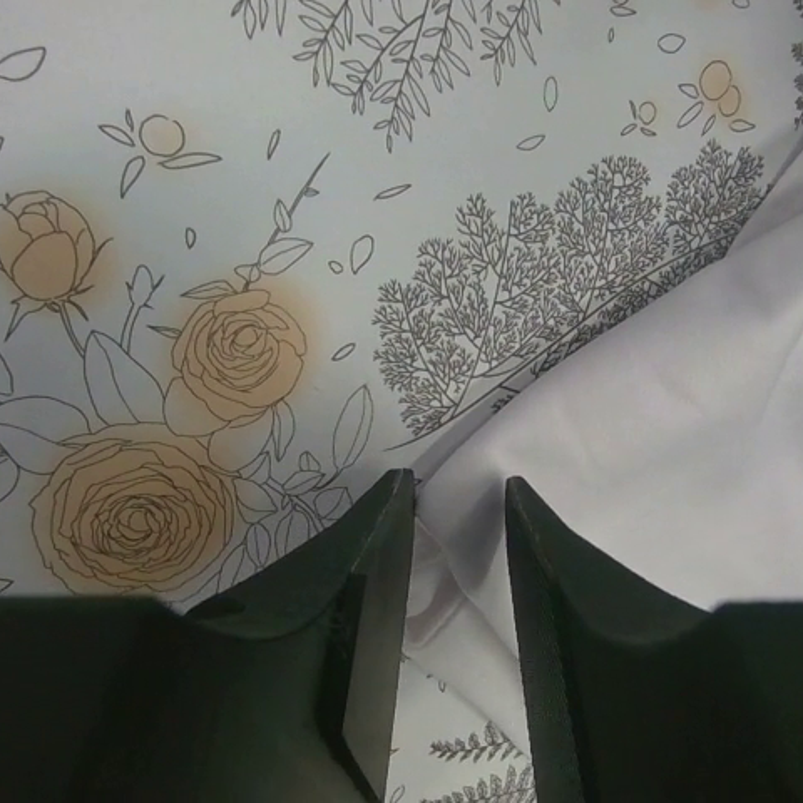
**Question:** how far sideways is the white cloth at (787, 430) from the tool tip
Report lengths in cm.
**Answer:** right: 9.1

